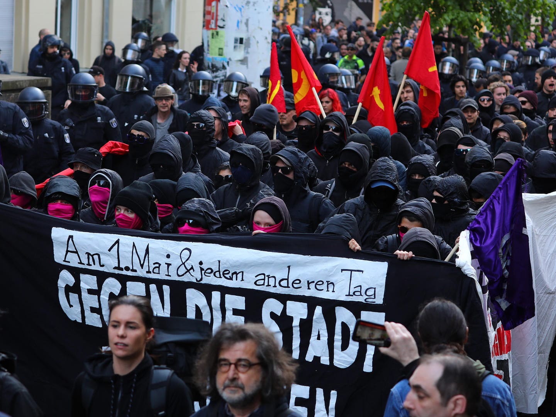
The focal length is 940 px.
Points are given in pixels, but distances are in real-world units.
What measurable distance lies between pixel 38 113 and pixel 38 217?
4494 mm

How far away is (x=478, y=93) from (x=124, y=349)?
9.51 metres

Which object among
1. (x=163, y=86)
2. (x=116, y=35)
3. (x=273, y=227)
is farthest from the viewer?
(x=116, y=35)

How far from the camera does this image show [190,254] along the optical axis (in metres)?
5.34

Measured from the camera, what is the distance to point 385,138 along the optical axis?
30.2ft

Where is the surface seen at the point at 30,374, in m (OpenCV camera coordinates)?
(-1.45, 0.97, 5.44)

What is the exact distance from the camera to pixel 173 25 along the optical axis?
896 inches

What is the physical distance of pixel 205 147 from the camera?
9.38 meters

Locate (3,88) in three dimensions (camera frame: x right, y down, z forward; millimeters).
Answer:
(-3598, -1578, 12193)

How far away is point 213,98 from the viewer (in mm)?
11246

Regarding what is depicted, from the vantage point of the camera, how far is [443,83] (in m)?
16.4

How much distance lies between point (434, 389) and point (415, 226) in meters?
2.80

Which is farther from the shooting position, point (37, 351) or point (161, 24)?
point (161, 24)

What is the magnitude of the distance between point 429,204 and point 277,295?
159 centimetres

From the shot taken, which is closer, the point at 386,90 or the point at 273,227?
the point at 273,227

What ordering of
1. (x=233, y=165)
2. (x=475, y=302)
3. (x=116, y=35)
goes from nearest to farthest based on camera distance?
(x=475, y=302) → (x=233, y=165) → (x=116, y=35)

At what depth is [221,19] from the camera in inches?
531

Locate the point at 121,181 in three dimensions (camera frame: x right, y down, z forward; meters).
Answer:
(-1.22, -0.21, 7.25)

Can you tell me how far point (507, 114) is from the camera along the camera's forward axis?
1154cm

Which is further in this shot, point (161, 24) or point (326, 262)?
point (161, 24)

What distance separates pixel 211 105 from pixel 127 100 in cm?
139

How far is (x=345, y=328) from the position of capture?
5093 millimetres

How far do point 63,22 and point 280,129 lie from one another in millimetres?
9907
